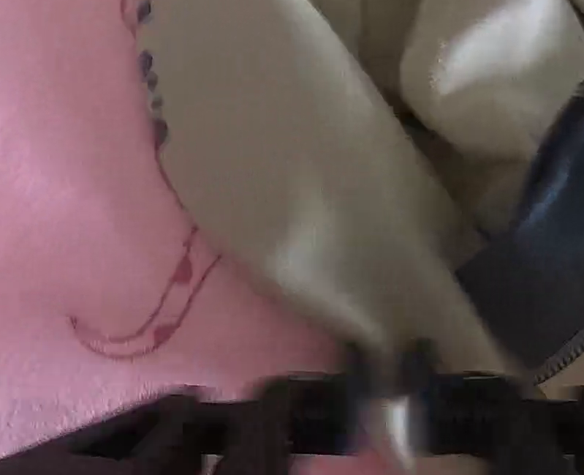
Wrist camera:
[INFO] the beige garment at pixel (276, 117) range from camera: 15.2 centimetres
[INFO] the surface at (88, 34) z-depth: 18.2 centimetres
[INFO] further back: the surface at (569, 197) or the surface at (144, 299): the surface at (144, 299)
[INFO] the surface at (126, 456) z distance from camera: 8.1 centimetres
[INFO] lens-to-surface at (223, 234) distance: 16.1 centimetres
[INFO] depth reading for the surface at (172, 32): 17.4 centimetres
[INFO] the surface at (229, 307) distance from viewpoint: 16.2 centimetres
